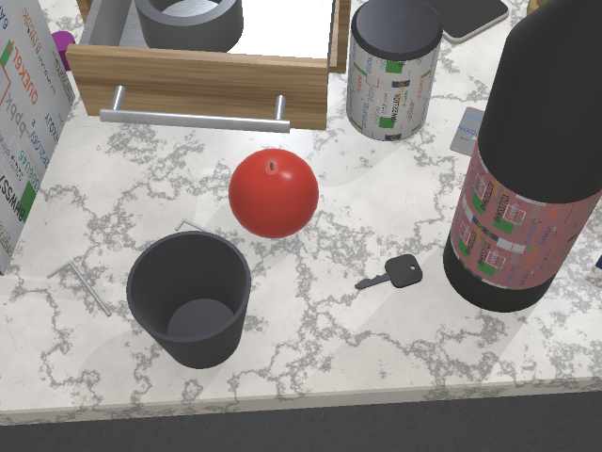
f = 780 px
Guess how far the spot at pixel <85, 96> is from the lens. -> approximately 0.679 m
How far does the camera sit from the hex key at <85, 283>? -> approximately 0.621 m
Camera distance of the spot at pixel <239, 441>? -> approximately 1.161 m
